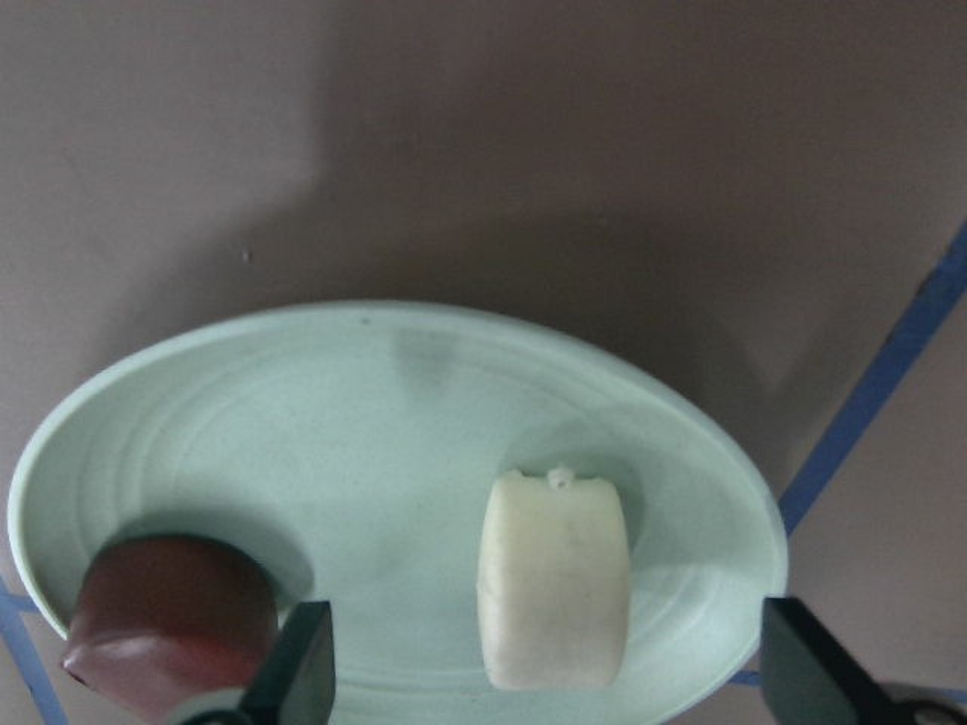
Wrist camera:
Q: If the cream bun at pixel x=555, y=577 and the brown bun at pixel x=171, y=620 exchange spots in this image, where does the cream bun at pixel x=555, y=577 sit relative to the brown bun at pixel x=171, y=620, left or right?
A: left
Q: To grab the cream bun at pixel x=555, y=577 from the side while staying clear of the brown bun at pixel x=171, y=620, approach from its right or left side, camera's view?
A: right
